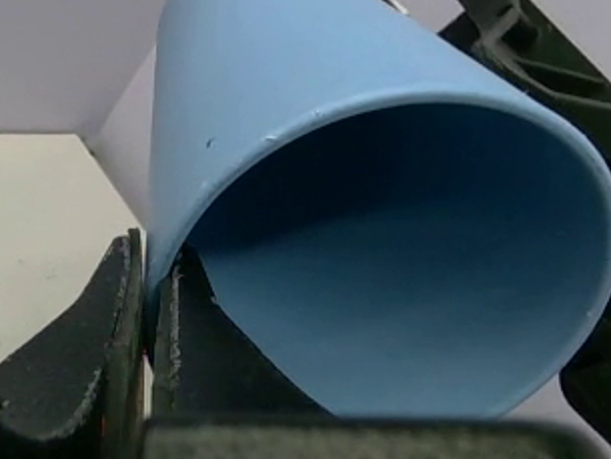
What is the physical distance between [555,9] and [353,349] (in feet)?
2.200

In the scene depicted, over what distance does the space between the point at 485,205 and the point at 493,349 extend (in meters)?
0.031

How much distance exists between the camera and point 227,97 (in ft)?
0.438

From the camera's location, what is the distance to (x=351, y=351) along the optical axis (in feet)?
0.598

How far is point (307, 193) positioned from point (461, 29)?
6.33 inches

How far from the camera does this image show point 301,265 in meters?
0.201

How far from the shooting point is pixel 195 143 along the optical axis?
0.430ft

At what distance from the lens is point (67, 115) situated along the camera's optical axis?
103.0 centimetres

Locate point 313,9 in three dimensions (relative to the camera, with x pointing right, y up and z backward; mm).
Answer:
(2, 44, -155)

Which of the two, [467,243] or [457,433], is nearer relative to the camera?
[457,433]

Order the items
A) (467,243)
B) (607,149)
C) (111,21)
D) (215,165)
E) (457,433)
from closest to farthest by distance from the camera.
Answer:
(457,433)
(215,165)
(467,243)
(607,149)
(111,21)

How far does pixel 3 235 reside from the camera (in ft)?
2.771

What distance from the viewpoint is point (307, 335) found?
18.5cm

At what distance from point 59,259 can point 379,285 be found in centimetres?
74.8

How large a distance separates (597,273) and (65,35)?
86.0cm

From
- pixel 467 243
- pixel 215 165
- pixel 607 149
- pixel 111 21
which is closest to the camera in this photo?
pixel 215 165

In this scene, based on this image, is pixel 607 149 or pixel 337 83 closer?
pixel 337 83

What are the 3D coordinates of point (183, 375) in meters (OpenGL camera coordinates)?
(-0.013, -0.016, -0.084)

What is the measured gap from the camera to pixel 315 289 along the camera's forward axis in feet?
0.642

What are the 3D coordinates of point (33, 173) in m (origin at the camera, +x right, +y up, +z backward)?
(-0.343, 0.069, -0.952)

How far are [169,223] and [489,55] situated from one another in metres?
0.173

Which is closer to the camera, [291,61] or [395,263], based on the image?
[291,61]

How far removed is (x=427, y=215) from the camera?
193 mm
